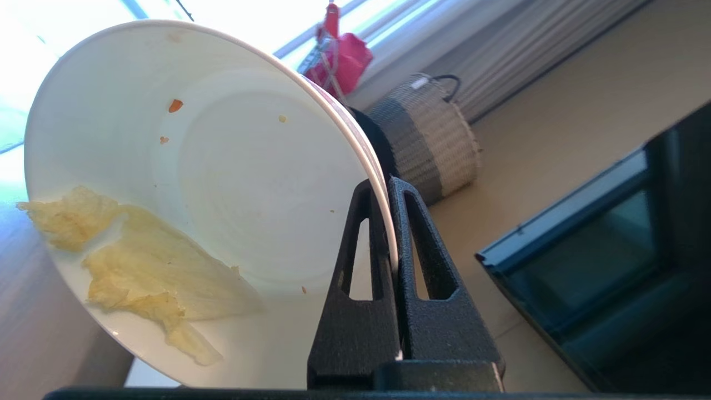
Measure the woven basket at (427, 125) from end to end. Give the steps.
Physical span ≈ 39.0 cm
Edge pixels: (405, 81), (459, 188)
Span in pixels = sqrt((459 - 405)^2 + (188 - 81)^2) = 120 px
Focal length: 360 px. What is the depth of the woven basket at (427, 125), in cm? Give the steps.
Depth = focal length * physical span / span in pixels = 360 * 39.0 / 120 = 117.0 cm
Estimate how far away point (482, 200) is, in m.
1.123
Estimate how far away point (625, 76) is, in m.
1.206
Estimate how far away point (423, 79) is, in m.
1.156
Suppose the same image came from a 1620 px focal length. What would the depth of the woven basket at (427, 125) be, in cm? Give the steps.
Depth = focal length * physical span / span in pixels = 1620 * 39.0 / 120 = 526.5 cm
